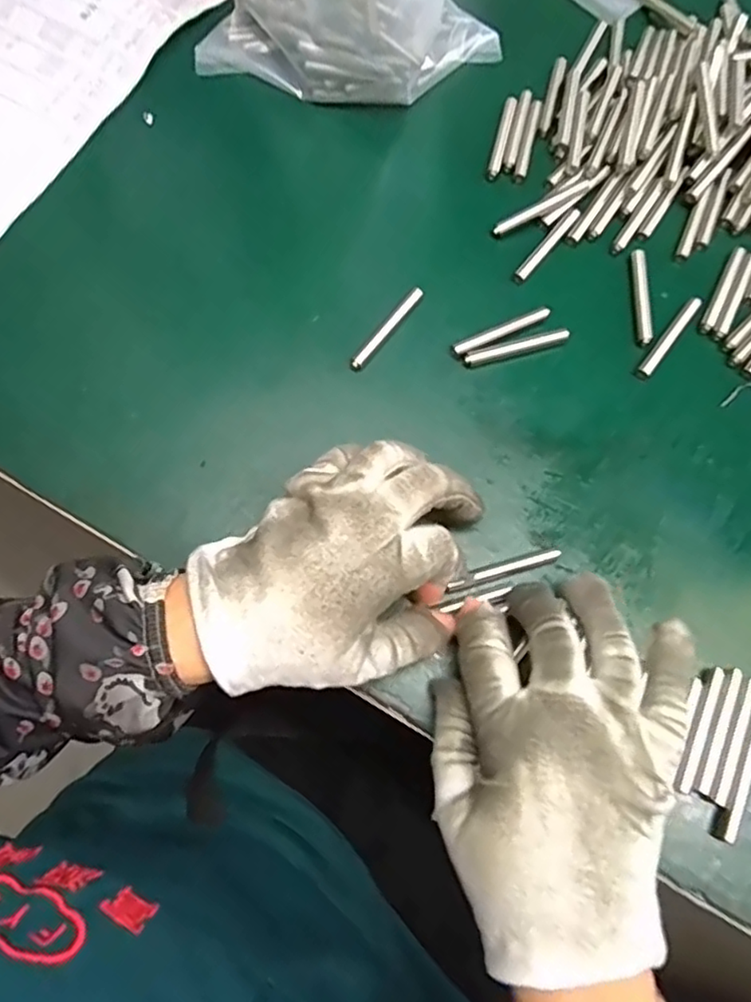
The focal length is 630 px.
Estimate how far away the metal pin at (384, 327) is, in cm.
34.7
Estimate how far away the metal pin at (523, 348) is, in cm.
34.1
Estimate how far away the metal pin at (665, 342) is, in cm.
34.7
